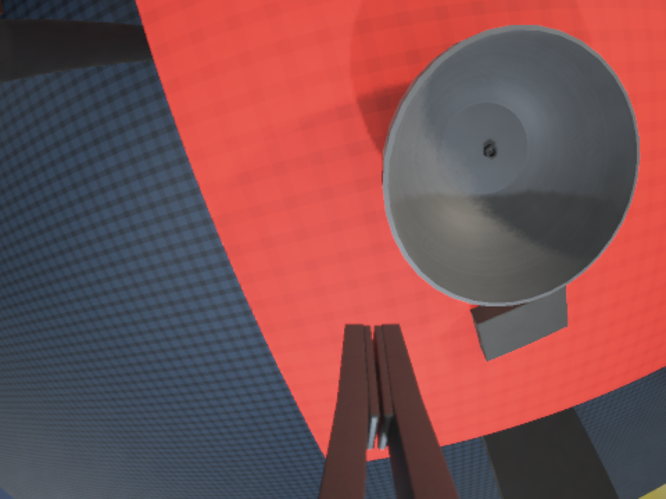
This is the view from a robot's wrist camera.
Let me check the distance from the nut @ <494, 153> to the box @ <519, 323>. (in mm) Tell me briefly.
roughly 160 millimeters

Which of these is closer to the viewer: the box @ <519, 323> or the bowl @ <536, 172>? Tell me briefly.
The bowl, by the look of it.

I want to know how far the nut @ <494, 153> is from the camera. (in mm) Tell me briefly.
About 268 millimeters.

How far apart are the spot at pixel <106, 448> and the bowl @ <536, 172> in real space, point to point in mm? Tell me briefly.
Close to 2516 millimeters.

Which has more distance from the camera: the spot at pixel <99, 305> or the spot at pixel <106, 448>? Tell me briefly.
The spot at pixel <106, 448> is further.

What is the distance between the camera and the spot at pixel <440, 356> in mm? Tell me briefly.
Somewhere near 372 millimeters.

